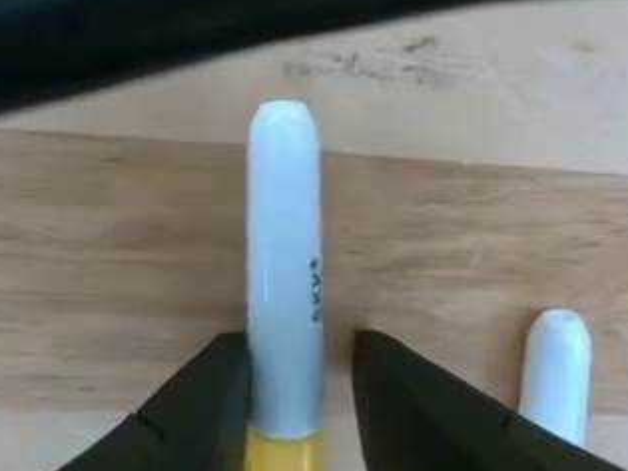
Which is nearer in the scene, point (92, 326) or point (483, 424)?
point (483, 424)

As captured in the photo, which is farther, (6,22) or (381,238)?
(381,238)

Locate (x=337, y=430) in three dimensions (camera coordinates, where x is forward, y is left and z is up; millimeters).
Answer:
(115, -4, -35)

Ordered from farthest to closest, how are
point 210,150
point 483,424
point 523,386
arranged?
point 523,386 > point 210,150 > point 483,424

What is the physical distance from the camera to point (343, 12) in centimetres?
9.3

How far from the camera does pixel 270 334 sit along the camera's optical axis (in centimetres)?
9.8

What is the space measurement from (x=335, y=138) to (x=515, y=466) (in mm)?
53

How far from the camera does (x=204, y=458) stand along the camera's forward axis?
0.063 metres

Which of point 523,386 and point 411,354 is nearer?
point 411,354

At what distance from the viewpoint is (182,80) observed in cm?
9.1

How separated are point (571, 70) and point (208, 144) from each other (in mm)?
57

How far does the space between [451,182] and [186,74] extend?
4.5 cm

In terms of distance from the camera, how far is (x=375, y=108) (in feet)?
0.324

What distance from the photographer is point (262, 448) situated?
0.101 m

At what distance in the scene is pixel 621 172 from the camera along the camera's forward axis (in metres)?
0.111

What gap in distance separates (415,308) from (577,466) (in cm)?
4.8

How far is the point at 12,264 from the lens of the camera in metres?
0.094

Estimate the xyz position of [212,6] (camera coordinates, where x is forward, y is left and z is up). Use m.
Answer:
(0.089, 0.014, 0.032)

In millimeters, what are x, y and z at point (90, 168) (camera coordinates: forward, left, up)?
(92, 33, 10)

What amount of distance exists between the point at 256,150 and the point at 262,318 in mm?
25

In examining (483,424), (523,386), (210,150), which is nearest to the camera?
(483,424)

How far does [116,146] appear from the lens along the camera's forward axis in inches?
3.61

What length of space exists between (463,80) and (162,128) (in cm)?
4.6
